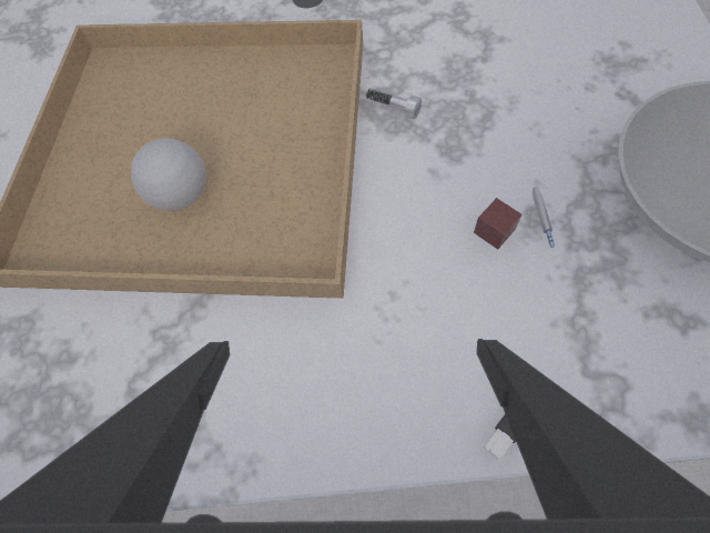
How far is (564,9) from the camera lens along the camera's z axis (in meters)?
0.491

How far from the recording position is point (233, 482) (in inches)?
12.83

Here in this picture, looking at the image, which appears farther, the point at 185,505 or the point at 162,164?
the point at 162,164

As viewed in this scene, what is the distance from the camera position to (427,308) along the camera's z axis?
1.207 ft

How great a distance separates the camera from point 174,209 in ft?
1.298

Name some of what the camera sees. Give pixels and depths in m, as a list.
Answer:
- plug [543,214]: 0.387 m
- cube [497,223]: 0.368 m
- bolt [397,102]: 0.438 m
- ball [168,174]: 0.372 m
- tray [245,140]: 0.445 m

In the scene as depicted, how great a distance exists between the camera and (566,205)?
39.6cm

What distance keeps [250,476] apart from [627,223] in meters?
0.334

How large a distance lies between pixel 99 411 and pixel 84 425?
0.042 ft

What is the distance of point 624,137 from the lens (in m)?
0.363

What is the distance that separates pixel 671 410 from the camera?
1.068 feet

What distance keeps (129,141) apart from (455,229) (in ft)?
0.999

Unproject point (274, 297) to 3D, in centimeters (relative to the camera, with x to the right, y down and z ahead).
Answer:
(-6.2, 2.3, 38.1)

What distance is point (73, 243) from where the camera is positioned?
41.1 centimetres

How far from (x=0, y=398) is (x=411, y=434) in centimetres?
29.8

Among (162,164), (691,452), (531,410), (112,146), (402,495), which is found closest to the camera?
(531,410)

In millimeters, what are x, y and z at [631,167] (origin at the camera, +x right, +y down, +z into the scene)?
(215, -77, 385)

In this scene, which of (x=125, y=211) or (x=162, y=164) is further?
(x=125, y=211)
